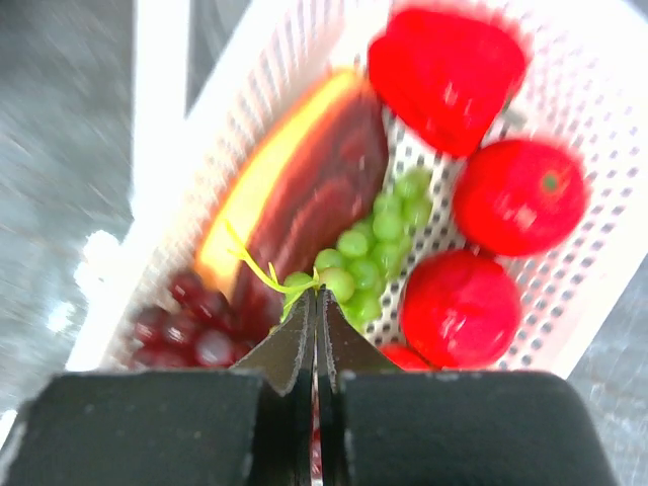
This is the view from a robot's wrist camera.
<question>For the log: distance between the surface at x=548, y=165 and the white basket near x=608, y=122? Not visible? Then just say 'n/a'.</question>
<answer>About 5.4 centimeters.</answer>
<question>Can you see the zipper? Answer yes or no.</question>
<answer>No.</answer>
